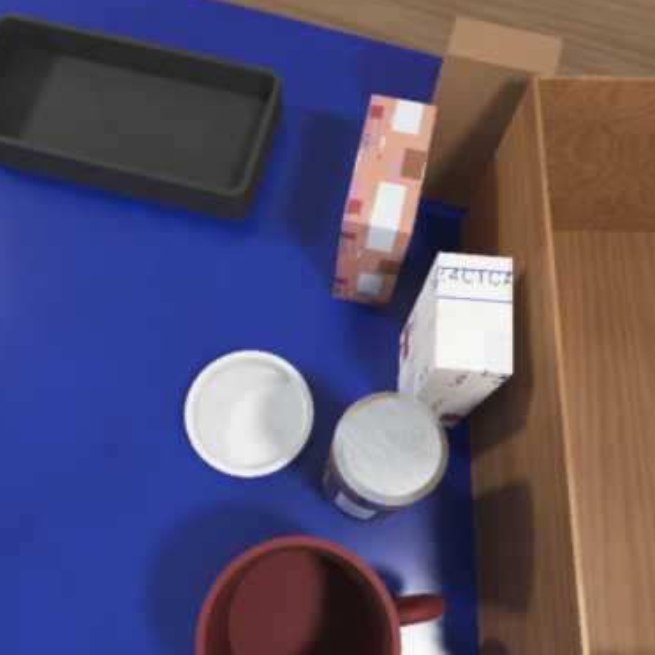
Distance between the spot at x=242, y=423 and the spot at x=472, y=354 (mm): 174
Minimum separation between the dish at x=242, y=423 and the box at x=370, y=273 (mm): 63
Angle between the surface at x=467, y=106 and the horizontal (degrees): 90
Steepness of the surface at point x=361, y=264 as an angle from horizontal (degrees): 90
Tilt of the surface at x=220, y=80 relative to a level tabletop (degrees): 89
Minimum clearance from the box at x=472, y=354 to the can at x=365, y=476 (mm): 19
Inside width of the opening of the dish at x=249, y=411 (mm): 74
